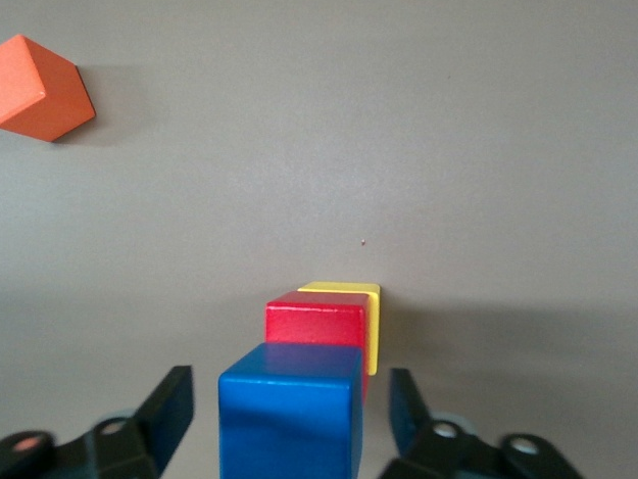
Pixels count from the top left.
Prompt: Is the point at column 52, row 395 nearer than 70 centimetres to the camera or not?
Response: yes

Prompt: Estimate depth: the red block near column 316, row 319.
Response: 18.3 centimetres

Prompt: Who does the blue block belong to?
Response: I can't tell from the photo who owns the blue block.

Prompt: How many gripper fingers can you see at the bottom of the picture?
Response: Two black gripper fingers are visible.

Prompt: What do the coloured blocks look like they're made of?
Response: They look like painted wood, though smooth plastic is possible too.

